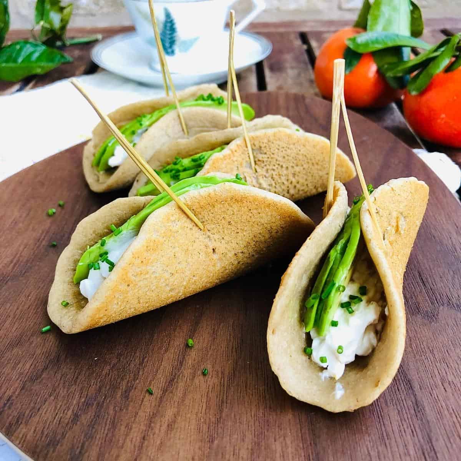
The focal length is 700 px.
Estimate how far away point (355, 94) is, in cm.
44.6
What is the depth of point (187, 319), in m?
0.299
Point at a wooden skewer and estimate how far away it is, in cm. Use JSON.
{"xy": [239, 101], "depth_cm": 34.0}
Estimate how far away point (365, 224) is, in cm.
27.1
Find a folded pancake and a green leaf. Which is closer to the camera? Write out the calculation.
Folded pancake: pixel (169, 251), depth ≈ 29.2 cm
Green leaf: pixel (382, 42), depth ≈ 42.1 cm
Compare the depths: 29.2 < 42.1
Closer: folded pancake
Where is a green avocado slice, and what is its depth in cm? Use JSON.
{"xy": [141, 217], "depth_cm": 29.9}
